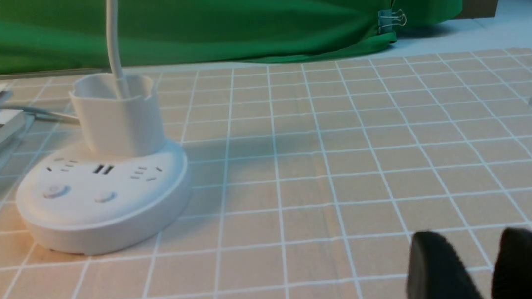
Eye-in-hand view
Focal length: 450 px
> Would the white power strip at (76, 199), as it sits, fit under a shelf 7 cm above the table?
yep
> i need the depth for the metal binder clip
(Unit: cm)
The depth is 65.9 cm.
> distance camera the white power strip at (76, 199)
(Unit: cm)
Around 34.2 cm.
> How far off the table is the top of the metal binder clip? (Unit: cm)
It reaches 4.9 cm.
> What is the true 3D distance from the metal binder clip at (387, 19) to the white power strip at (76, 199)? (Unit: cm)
49.1 cm
